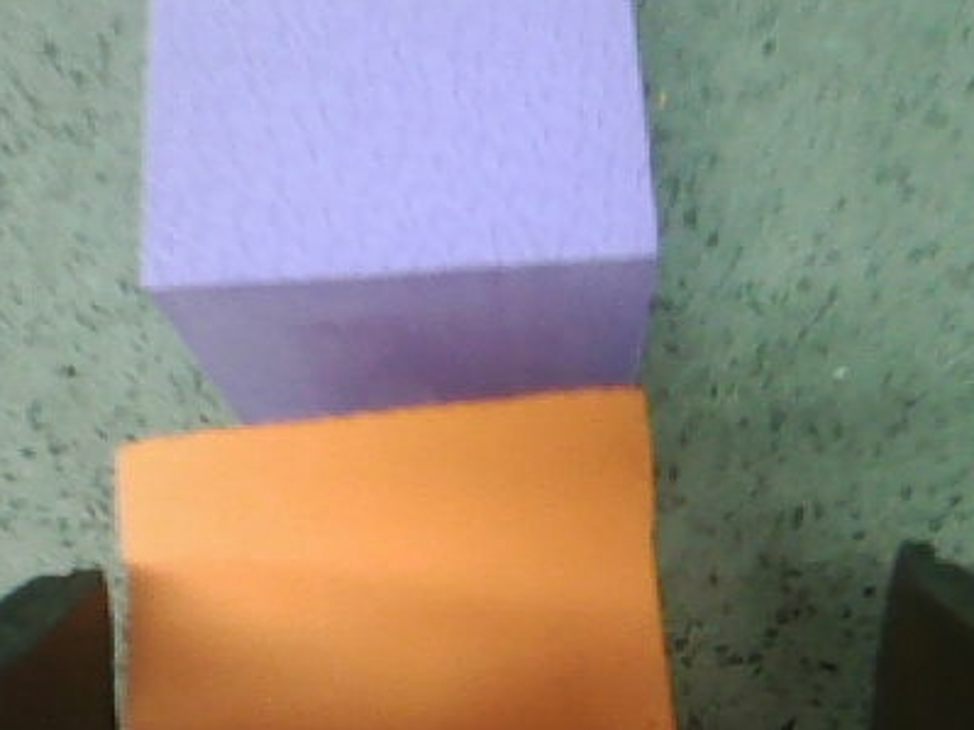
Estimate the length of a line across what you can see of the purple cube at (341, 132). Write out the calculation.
Actual span ≈ 6.0 cm
Edge pixels: (147, 147), (644, 109)
Span in pixels = √((644 - 147)² + (147 - 109)²) = 498 px
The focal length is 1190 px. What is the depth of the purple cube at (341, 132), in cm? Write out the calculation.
Depth = focal length × actual span / span in pixels = 1190 × 6.0 / 498 = 14.3 cm
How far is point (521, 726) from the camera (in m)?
0.119
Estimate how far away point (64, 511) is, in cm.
19.2
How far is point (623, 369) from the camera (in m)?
0.168
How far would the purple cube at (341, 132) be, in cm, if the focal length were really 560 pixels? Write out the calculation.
Depth = focal length × actual span / span in pixels = 560 × 6.0 / 498 = 6.7 cm
